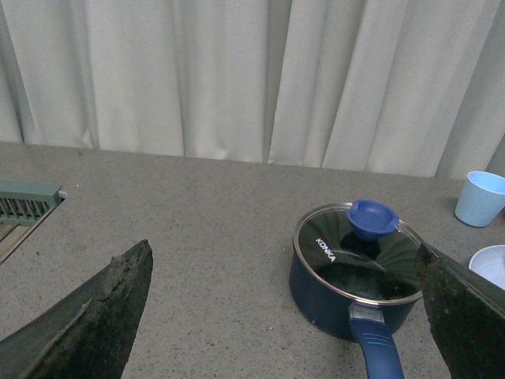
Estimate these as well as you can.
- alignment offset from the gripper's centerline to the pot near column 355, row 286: Right: 100 mm, down: 185 mm.
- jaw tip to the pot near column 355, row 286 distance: 266 mm.
